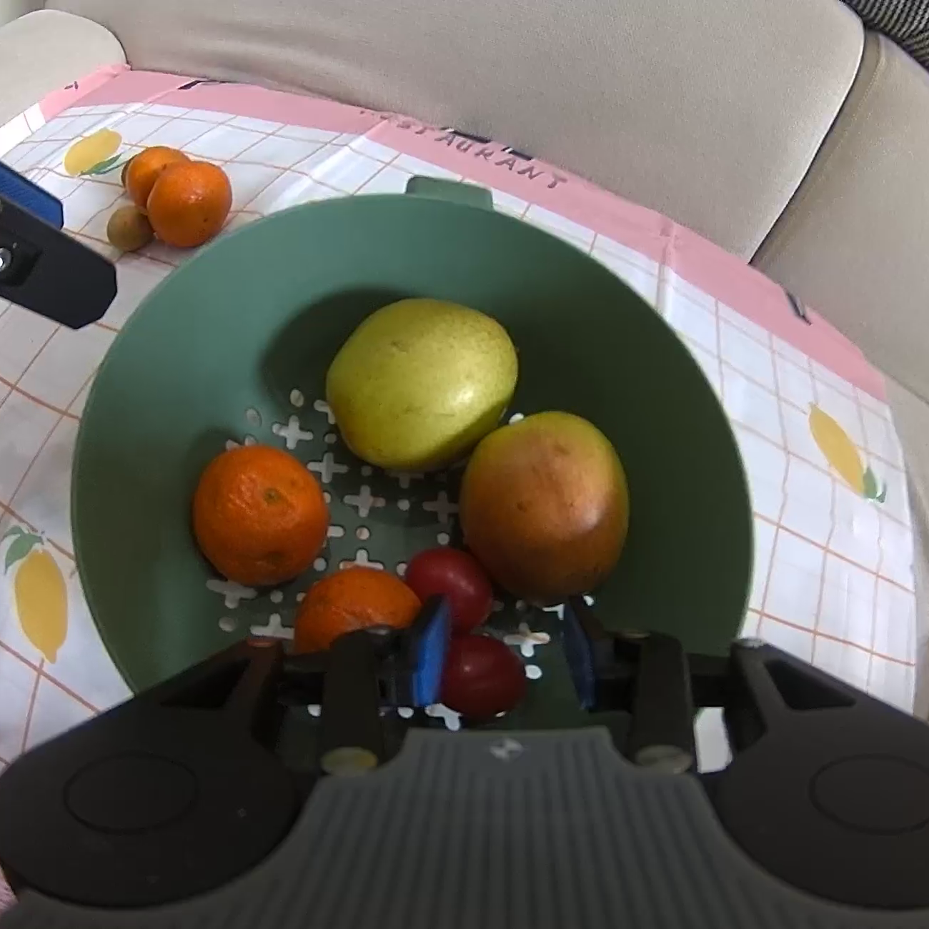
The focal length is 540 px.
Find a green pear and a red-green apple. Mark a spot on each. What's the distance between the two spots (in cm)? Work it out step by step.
Green pear: pixel (421, 382), depth ≈ 17.1 cm
Red-green apple: pixel (546, 504), depth ≈ 16.9 cm
Offset in the image plane ≈ 5.6 cm
Depth offset = 17.1 - 16.9 = 0.2 cm
Total distance = sqrt(offset in the image plane^2 + depth offset^2) = sqrt(5.6^2 + 0.2^2) = 5.6 cm
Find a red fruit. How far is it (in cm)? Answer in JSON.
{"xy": [482, 675], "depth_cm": 16.8}
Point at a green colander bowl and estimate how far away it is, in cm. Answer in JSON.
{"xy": [178, 357], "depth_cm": 14.7}
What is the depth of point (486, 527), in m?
0.18
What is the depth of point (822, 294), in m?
0.43
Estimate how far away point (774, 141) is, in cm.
35.4
